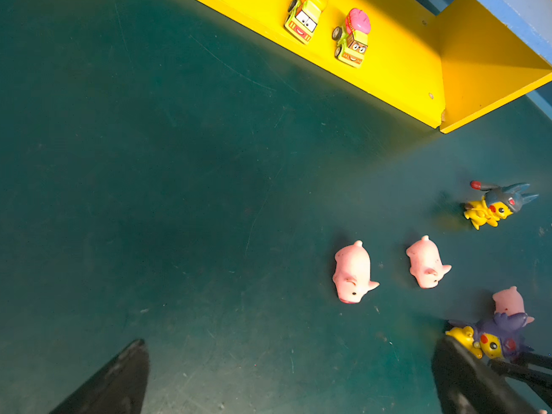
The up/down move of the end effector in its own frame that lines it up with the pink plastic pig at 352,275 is 83 mm down.
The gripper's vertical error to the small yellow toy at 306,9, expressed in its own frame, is 104 mm up.
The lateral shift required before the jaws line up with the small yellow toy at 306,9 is 14 mm to the right.
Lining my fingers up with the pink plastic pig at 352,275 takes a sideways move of 50 mm to the right.
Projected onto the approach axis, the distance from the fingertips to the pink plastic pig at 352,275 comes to 116 mm.
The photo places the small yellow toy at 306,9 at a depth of 267 mm.
